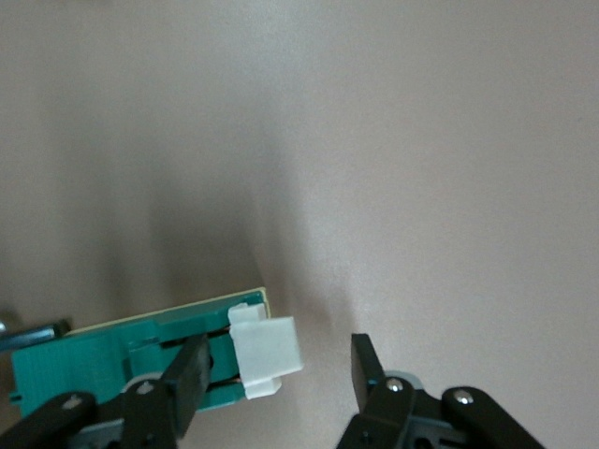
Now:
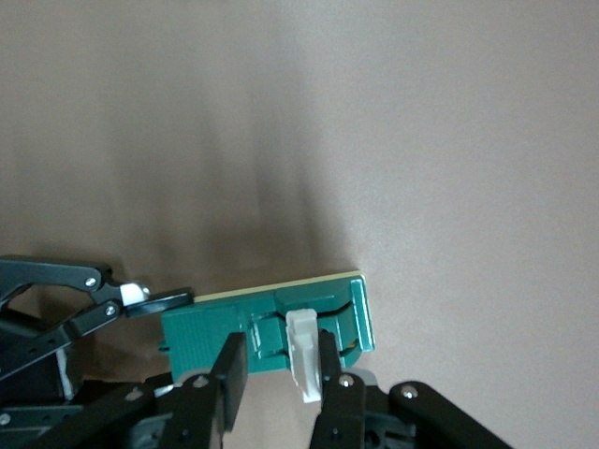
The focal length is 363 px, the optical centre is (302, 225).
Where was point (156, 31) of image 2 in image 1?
[28, 32]
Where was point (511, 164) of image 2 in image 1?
[419, 164]
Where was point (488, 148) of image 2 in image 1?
[394, 148]
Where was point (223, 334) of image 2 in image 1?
[90, 370]
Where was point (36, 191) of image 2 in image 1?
out of view
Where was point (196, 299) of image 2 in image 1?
[68, 333]
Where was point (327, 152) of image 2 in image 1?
[223, 159]
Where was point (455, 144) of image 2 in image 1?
[360, 146]
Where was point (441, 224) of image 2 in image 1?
[352, 230]
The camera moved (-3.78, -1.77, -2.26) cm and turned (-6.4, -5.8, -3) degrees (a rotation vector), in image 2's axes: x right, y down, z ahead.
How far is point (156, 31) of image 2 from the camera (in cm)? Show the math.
In image 1: (28, 32)
Lens distortion: small
Without the rotation = (28, 32) rotated by (6.4, 5.8, 3) degrees = (77, -21)
Shift in x = 77 − 156 = -79 px
Pixels from centre = 77 − 302 = -225 px
Depth = (focal length × move right − pixels from centre × move ahead) ÷ shift = (363 × (-3.78) − (-225) × (-2.26)) ÷ (-79) = (-1372.14 − 508.5) ÷ (-79) = -1880.64 ÷ (-79) = 23.8 cm
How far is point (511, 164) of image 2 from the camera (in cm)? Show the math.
In image 1: (419, 164)
Lens distortion: small
Without the rotation = (419, 164) rotated by (6.4, 5.8, 3) degrees = (469, 126)
Shift in x = 469 − 511 = -42 px
Pixels from centre = 469 − 302 = 167 px
Depth = (focal length × move right − pixels from centre × move ahead) ÷ shift = (363 × (-3.78) − 167 × (-2.26)) ÷ (-42) = (-1372.14 − (-377.42)) ÷ (-42) = -994.72 ÷ (-42) = 23.7 cm
